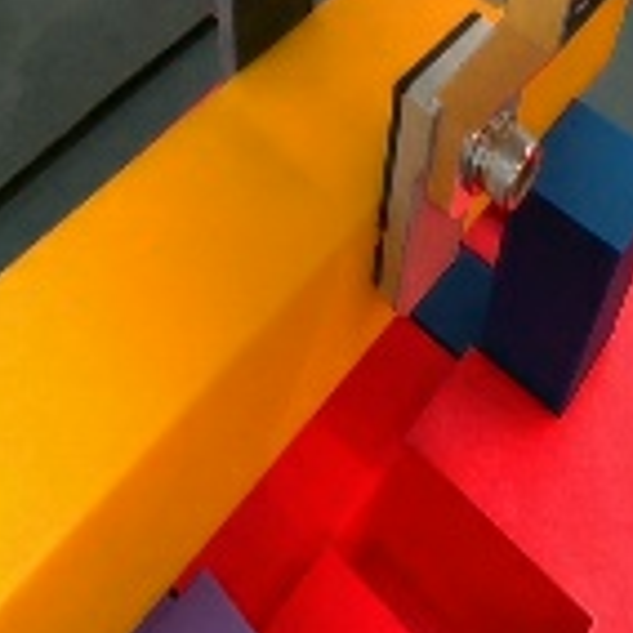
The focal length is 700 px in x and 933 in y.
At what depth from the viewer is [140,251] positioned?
11.5 centimetres

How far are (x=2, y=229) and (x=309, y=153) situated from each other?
0.25m

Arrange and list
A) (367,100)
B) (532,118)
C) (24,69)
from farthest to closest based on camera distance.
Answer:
1. (24,69)
2. (532,118)
3. (367,100)

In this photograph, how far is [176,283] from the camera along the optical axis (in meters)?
0.11

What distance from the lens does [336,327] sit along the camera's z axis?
13.1cm

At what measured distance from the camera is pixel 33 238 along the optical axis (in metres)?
0.33

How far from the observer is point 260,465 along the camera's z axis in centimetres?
13.0

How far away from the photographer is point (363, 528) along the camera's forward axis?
220mm

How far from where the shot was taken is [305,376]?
129mm

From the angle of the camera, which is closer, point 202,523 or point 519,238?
point 202,523

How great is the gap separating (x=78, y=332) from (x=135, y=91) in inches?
11.44

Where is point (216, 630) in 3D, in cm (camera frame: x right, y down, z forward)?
(-1.8, 4.3, 12.5)

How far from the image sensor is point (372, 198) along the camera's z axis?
0.406 ft

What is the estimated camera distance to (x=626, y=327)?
0.733 ft

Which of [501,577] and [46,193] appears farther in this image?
[46,193]

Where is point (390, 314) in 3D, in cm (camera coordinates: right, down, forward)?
(1.5, 0.0, 14.8)

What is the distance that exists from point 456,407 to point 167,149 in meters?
0.12

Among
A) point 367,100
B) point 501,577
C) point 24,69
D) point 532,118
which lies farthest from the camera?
point 24,69

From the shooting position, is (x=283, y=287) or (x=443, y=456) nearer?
(x=283, y=287)

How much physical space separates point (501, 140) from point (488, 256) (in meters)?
0.15

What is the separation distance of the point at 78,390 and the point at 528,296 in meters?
0.13

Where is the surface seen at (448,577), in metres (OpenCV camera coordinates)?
(0.042, 0.062, 0.222)

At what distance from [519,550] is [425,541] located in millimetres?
38
